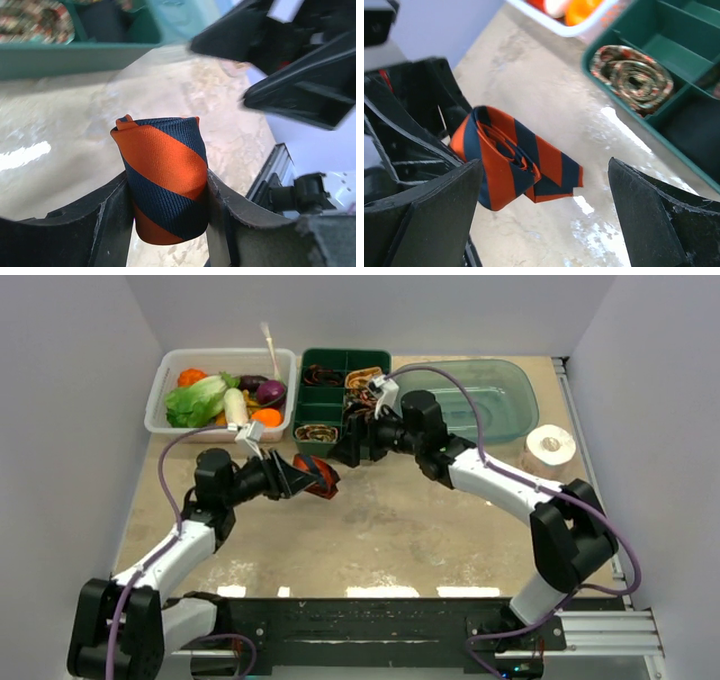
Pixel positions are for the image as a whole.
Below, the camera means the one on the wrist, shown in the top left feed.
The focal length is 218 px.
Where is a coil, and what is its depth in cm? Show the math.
Position in the image: (163, 178)
Edge pixels: (153, 119), (179, 242)
Span in pixels = √((179 − 153)² + (242 − 119)²) = 126 px
Actual span ≈ 6.2 cm
Distance from the camera = focal length × actual span ÷ span in pixels = 218 × 6.2 ÷ 126 = 10.7 cm
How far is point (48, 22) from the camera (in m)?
0.215
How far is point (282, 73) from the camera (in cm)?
13.3
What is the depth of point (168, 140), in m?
0.106
